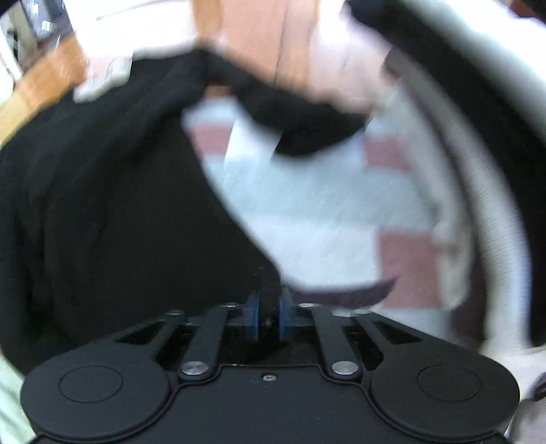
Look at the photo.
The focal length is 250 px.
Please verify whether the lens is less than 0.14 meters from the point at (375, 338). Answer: yes
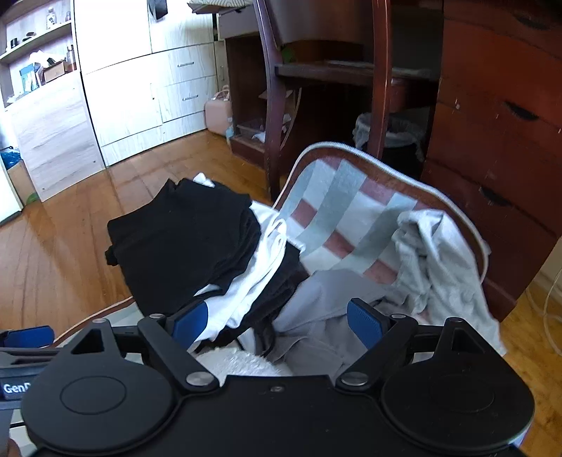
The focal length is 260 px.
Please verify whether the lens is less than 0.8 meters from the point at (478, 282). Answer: yes
